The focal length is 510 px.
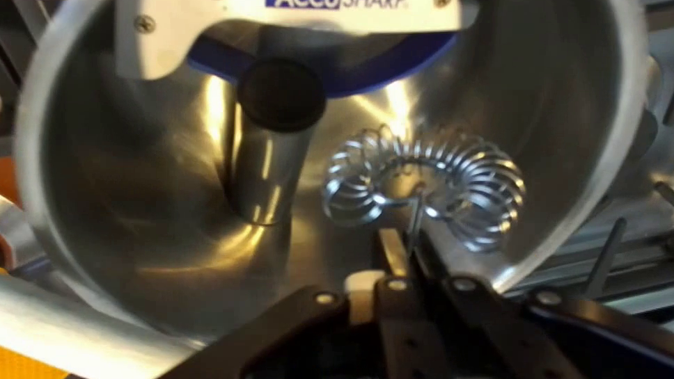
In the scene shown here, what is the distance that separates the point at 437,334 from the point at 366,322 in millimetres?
24

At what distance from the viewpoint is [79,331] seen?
0.412 ft

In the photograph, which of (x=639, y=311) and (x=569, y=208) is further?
(x=639, y=311)

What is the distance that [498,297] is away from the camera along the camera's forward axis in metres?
0.13

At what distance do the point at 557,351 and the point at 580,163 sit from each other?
0.395 feet

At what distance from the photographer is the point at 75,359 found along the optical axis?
125 mm

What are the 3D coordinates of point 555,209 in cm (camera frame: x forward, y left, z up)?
(20.7, -8.6, -0.8)

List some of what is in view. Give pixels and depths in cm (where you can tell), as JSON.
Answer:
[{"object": "black-topped metal cylinder", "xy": [272, 160], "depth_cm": 21.9}, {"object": "coil whisk", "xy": [433, 155]}, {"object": "AccuSharp knife sharpener", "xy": [301, 7]}]

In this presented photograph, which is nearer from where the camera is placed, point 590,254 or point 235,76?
point 235,76

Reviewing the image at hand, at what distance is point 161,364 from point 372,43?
0.16m

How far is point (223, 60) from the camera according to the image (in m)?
0.21

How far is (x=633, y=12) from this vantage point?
0.16m

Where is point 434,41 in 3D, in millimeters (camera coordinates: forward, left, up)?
(220, -40, 62)

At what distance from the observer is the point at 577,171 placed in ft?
0.66

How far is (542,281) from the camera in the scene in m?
0.46

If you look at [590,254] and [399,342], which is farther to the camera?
[590,254]

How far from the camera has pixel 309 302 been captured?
0.12m

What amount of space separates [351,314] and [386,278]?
15 millimetres
